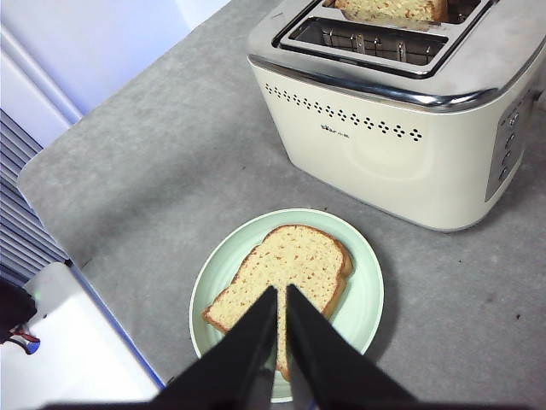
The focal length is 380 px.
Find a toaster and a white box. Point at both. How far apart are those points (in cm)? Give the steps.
Toaster: pixel (383, 154), depth ~ 33.7 cm
White box: pixel (76, 350), depth ~ 45.5 cm
Difference across the image ~ 39.5 cm
Depth difference = 45.5 - 33.7 = 11.8 cm
Total distance = sqrt(difference across the image**2 + depth difference**2) = sqrt(39.5**2 + 11.8**2) = 41.2 cm
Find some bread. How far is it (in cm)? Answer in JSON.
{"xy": [293, 255], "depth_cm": 41.1}
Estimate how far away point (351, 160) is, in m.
0.38
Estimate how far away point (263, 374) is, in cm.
8.8
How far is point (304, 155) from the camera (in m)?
0.45
